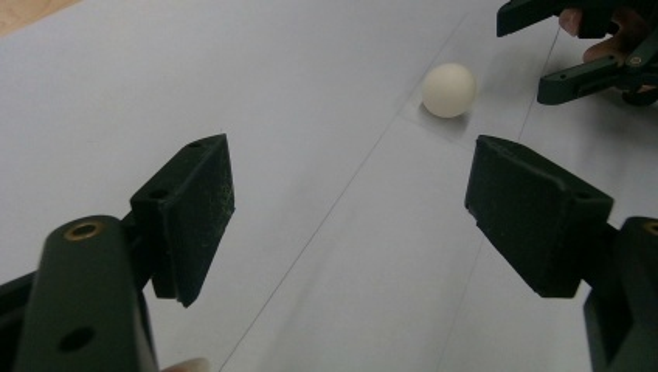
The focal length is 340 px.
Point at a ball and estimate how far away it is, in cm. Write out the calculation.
Location: (449, 90)
Edge pixels: (423, 85), (475, 95)
Apparent span = √((475 - 423)² + (95 - 85)²) = 53 px
Real span ≈ 3.8 cm
Distance from the camera = focal length · real span / apparent span = 340 · 3.8 / 53 = 24.4 cm
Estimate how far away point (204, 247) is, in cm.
8.7
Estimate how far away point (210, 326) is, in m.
0.168
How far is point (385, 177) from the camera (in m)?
0.231
